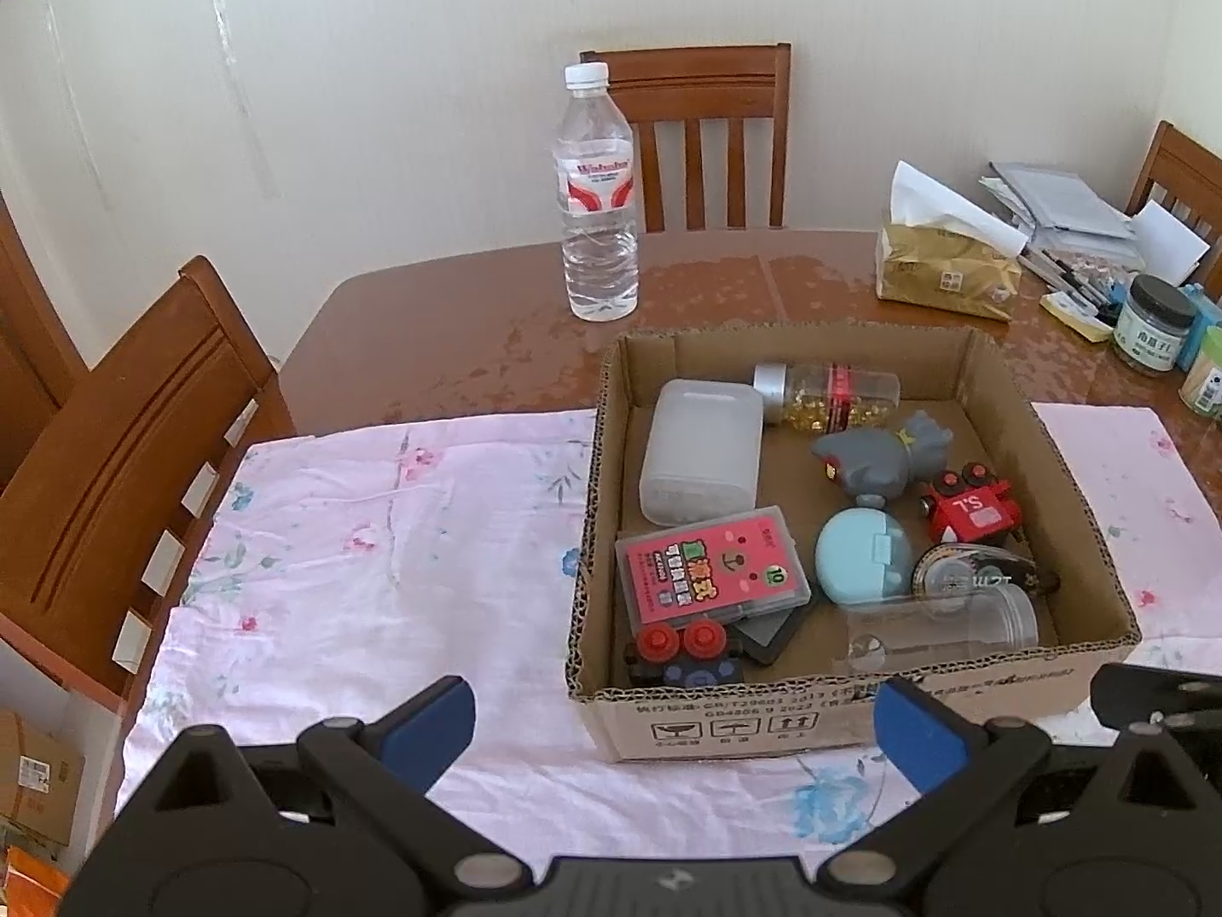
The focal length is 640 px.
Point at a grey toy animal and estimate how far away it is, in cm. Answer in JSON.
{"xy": [883, 460], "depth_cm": 32.8}
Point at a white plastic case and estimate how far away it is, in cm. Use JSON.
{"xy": [702, 451], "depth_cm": 33.4}
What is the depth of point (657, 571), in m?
0.310
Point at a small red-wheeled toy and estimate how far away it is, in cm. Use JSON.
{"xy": [679, 652], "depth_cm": 28.2}
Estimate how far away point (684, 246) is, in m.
0.608
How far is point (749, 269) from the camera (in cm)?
57.2
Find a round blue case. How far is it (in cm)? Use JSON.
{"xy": [858, 554], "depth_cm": 31.0}
